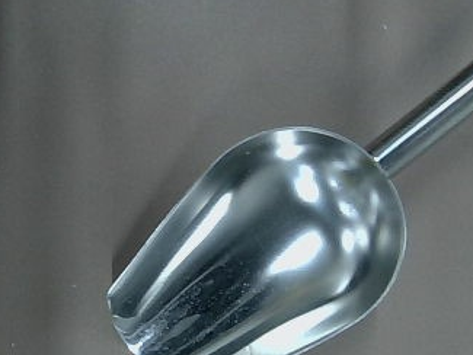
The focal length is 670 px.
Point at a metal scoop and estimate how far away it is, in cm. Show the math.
Pixel: (264, 266)
Opposite edges: (311, 127), (393, 279)
Span in the image = √((393 − 311)² + (279 − 127)²) = 173 px
Physical span ≈ 7.8 cm
Depth = focal length × physical span ÷ span in the image = 670 × 7.8 ÷ 173 = 30.2 cm
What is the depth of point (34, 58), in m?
0.339
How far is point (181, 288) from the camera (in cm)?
32.4
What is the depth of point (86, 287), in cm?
34.3
